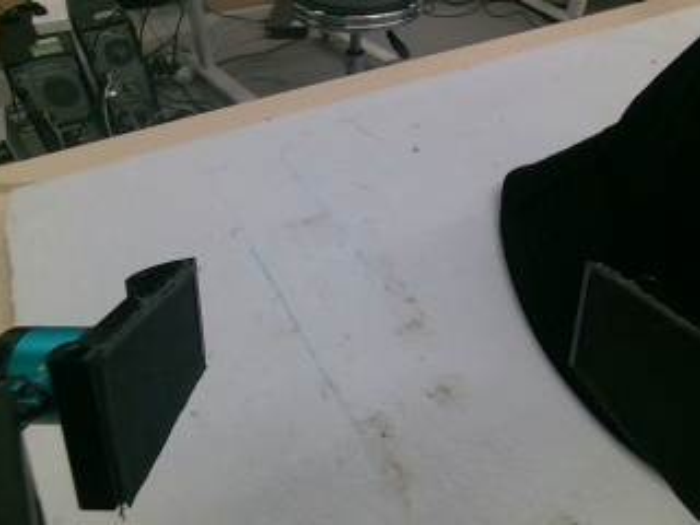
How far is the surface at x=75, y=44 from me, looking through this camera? 123.4 cm
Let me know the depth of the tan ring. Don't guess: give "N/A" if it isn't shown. N/A
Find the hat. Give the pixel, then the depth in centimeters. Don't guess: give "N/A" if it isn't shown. x=685, y=187, 20.4 cm
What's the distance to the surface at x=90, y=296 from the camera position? 25.7 cm
